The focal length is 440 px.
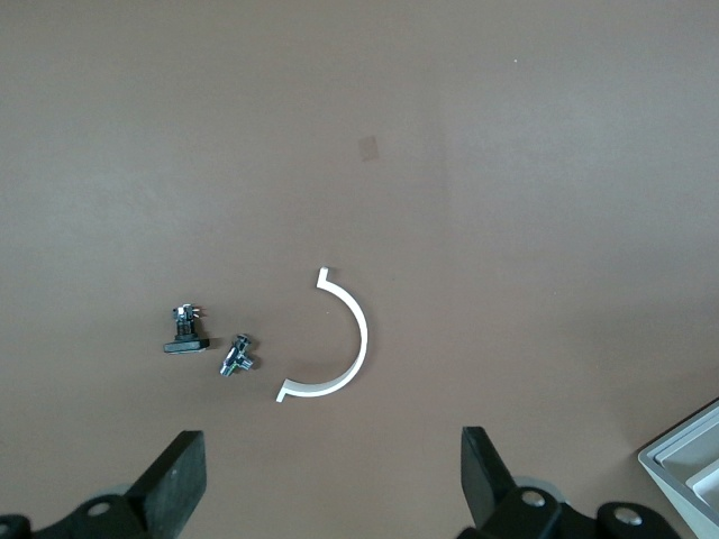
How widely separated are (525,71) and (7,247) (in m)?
0.730

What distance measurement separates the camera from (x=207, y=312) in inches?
23.55

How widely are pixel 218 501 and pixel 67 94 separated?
59.9 centimetres

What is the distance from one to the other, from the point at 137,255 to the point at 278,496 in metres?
0.398

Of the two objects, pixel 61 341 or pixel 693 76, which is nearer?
pixel 693 76

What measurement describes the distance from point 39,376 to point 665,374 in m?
0.878

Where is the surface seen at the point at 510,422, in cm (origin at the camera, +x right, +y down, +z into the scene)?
(20.7, 20.8, 60.7)

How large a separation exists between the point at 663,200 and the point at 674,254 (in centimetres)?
7.3

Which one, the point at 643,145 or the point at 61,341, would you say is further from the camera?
the point at 61,341

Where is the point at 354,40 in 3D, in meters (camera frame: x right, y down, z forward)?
(-0.011, -0.295, 0.547)

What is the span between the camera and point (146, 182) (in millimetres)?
577

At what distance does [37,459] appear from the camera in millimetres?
633

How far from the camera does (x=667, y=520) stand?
618mm

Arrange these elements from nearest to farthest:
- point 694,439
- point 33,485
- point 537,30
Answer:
point 537,30
point 694,439
point 33,485

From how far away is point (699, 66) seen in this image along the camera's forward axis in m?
0.539

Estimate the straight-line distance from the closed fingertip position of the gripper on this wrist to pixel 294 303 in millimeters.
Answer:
438

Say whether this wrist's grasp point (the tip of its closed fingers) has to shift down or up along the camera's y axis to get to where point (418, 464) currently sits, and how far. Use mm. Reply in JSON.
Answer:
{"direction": "down", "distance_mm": 209}

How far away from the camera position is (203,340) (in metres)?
0.588

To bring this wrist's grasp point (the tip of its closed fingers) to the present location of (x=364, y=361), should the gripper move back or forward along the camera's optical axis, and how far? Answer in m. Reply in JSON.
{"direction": "forward", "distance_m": 0.437}

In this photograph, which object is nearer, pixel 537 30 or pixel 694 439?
pixel 537 30

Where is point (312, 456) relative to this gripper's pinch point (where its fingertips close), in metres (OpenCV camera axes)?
(-0.062, 0.199, 0.458)

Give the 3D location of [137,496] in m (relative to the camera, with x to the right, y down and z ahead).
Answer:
(-0.059, 0.059, 0.114)

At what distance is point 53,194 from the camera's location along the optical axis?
1.911 ft

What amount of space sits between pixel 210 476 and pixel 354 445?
0.216 metres

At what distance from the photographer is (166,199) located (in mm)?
580

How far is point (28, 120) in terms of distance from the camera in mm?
571

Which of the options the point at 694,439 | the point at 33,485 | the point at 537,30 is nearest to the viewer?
the point at 537,30
